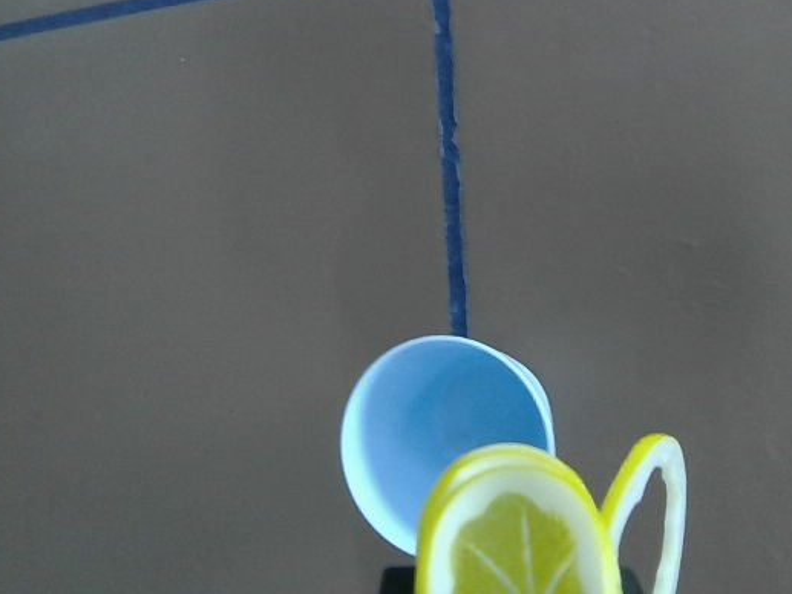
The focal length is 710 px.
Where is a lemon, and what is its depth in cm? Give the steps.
Location: (510, 525)
Endpoints: (422, 518), (599, 518)
Size in pixels = 599 - 422 = 177 px
Real size ≈ 3.3 cm
Depth = focal length × real size / size in pixels = 710 × 3.3 / 177 = 13.2 cm
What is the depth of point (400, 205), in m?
0.353
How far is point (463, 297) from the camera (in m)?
0.339
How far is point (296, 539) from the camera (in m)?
0.348
